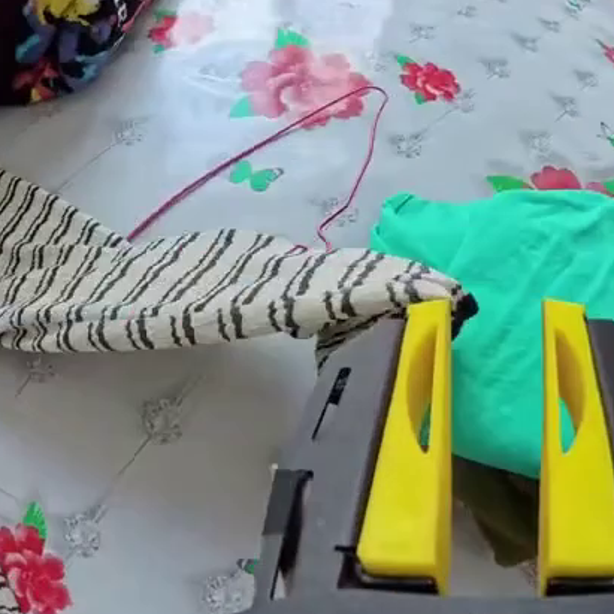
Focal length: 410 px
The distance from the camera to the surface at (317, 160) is 43 cm.
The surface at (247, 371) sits 35 cm from the camera.
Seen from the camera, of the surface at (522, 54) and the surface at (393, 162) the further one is the surface at (522, 54).
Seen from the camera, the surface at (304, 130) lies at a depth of 44 cm.
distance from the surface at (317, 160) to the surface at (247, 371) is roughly 22 cm
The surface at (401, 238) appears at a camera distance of 30 cm.
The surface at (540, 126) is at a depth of 45 cm.
